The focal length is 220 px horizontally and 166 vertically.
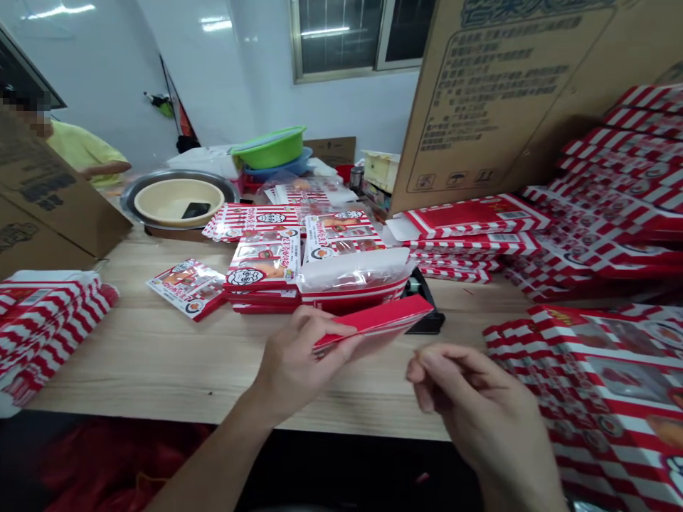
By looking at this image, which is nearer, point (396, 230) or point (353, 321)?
point (353, 321)

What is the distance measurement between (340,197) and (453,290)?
50.9 centimetres

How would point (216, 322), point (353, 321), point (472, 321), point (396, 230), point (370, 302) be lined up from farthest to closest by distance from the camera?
point (396, 230) > point (472, 321) > point (216, 322) > point (370, 302) > point (353, 321)

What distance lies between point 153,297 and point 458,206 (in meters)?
0.714

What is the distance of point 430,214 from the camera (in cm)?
51.2

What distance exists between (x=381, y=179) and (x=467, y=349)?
527 mm

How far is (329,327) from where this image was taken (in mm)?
189

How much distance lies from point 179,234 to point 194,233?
0.054 m

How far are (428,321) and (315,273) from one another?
0.239 meters

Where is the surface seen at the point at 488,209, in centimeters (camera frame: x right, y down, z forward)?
(27.2, -11.8, 49.6)

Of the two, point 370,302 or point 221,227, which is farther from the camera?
point 221,227

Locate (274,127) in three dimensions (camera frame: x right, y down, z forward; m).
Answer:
(-0.469, -1.201, 1.491)

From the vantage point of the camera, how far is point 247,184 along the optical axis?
874 mm

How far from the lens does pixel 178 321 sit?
388 millimetres

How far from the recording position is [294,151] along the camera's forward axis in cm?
79.2

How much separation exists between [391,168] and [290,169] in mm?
435

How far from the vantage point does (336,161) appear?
1.984m

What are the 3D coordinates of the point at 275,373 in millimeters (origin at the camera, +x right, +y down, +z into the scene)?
(-53, 125, 174)

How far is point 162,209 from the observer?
609 mm

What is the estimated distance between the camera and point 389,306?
0.238 metres

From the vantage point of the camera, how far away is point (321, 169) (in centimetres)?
91.1

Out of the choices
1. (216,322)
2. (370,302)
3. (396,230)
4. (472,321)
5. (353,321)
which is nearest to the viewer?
(353,321)
